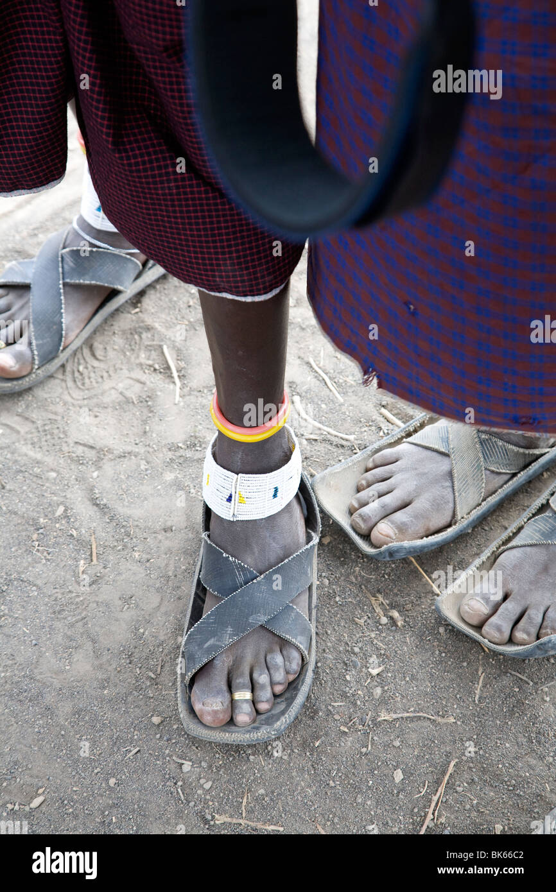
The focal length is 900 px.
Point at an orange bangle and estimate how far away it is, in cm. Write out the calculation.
Location: (250, 431)
Edge pixels: (214, 423), (286, 420)
Apparent size = √((286 − 214)² + (423 − 420)²) = 72 px
Physical size ≈ 6.1 cm
Distance = focal length × physical size ÷ apparent size = 900 × 6.1 ÷ 72 = 76.2 cm
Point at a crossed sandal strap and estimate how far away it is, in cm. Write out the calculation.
Location: (248, 604)
Edge pixels: (184, 643), (312, 565)
Apparent size = √((312 − 184)² + (643 − 565)²) = 150 px
Physical size ≈ 13.1 cm
Distance = focal length × physical size ÷ apparent size = 900 × 13.1 ÷ 150 = 78.6 cm
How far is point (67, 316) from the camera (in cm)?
103.4
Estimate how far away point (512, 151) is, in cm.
49.0
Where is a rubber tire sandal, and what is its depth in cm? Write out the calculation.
Location: (244, 618)
Edge pixels: (221, 741), (301, 476)
Apparent size = √((301 − 221)² + (741 − 476)²) = 277 px
Physical size ≈ 24.1 cm
Distance = focal length × physical size ÷ apparent size = 900 × 24.1 ÷ 277 = 78.3 cm
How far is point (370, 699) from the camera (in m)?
0.80
